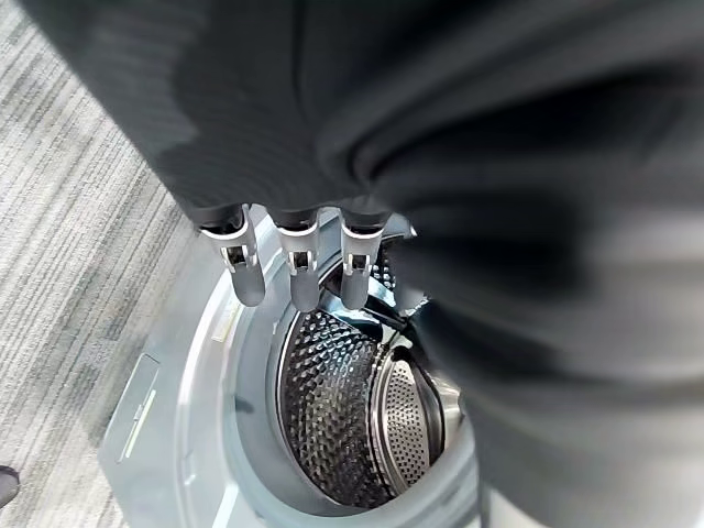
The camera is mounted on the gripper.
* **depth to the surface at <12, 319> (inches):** 18
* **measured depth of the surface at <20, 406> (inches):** 19
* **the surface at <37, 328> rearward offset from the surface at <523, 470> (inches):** 16
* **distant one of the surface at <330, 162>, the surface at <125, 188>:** surface at <125, 188>
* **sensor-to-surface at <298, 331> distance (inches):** 19
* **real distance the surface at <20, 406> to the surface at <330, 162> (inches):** 26
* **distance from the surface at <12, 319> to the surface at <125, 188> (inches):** 9
